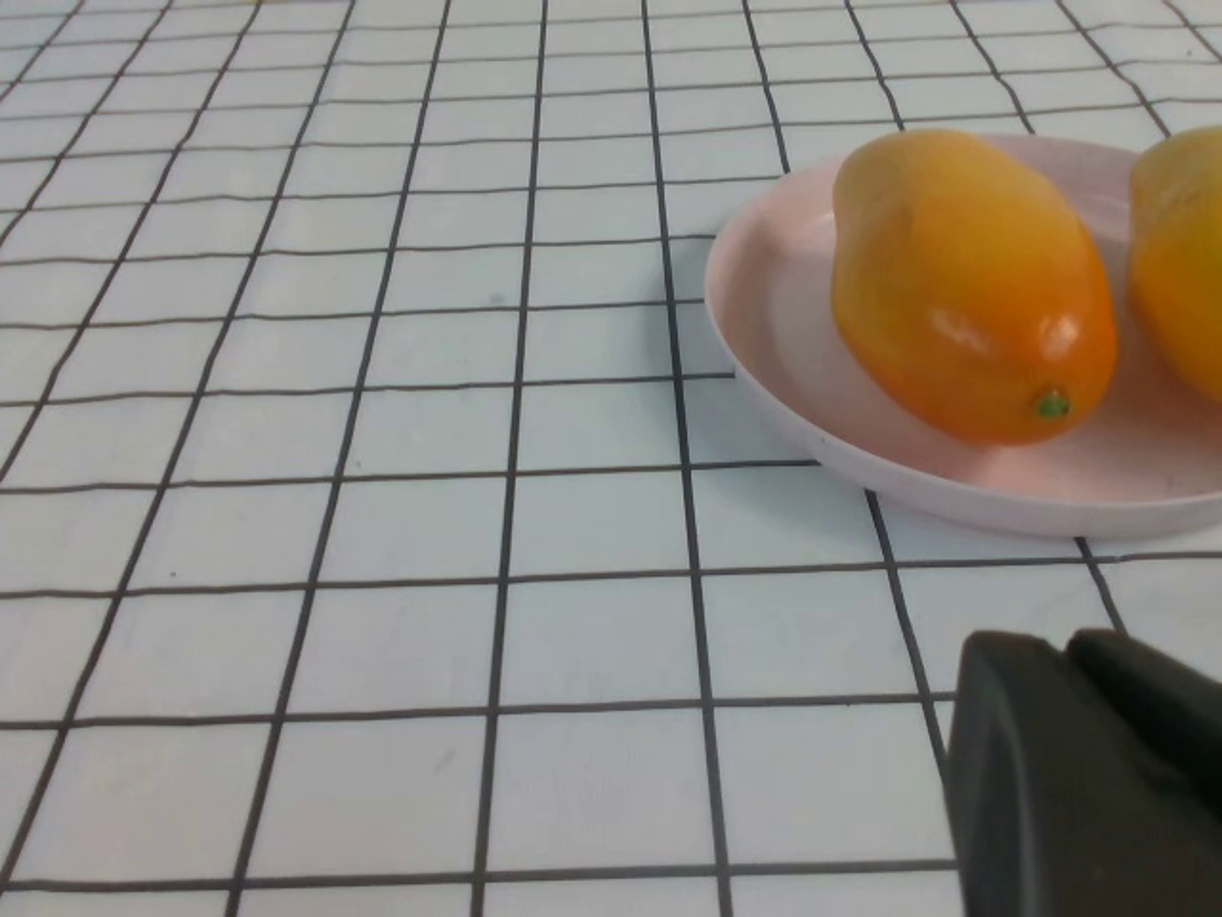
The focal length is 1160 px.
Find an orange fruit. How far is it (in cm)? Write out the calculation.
Pixel: (974, 277)
Opposite edges: (831, 288), (1108, 288)
Apparent size = 1108 - 831 = 277 px
True size: about 7.0 cm
Distance from the camera = focal length * true size / apparent size = 1160 * 7.0 / 277 = 29.3 cm
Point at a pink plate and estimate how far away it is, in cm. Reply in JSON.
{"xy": [764, 323], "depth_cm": 36.2}
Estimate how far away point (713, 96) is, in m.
0.495
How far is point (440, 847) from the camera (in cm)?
24.0
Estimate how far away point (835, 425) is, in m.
0.330
